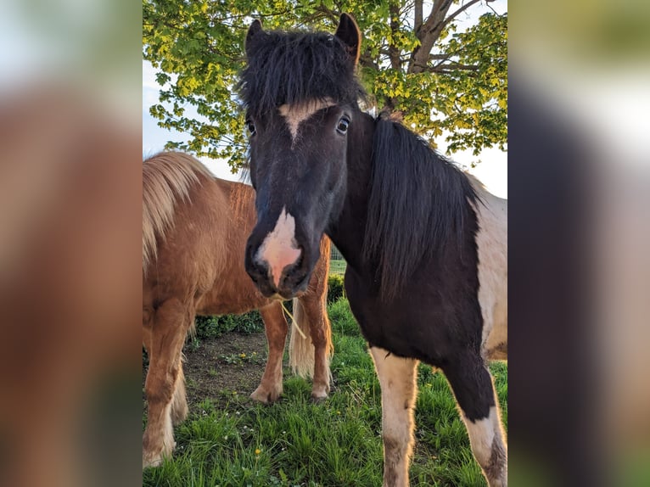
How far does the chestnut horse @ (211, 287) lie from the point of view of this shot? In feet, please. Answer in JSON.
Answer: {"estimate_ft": 7.4}
